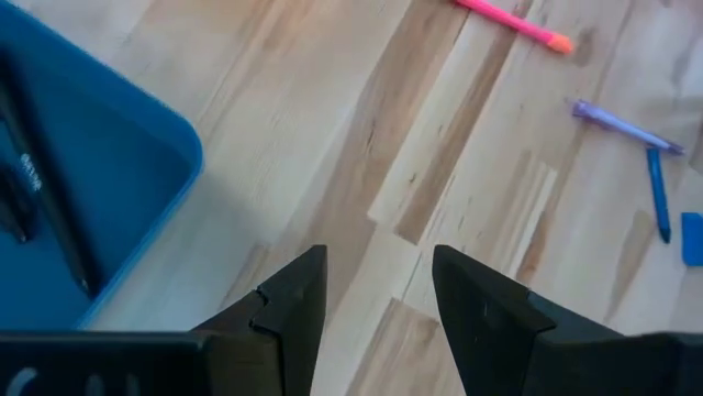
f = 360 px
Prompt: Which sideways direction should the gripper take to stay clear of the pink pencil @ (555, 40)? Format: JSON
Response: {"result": "left"}

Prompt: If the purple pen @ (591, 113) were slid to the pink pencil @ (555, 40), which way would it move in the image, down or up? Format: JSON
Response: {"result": "up"}

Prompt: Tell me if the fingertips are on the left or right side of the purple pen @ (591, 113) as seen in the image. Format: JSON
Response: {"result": "left"}

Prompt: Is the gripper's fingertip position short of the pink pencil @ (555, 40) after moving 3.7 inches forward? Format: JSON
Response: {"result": true}

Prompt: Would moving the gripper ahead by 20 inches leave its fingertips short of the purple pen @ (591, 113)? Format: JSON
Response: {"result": false}

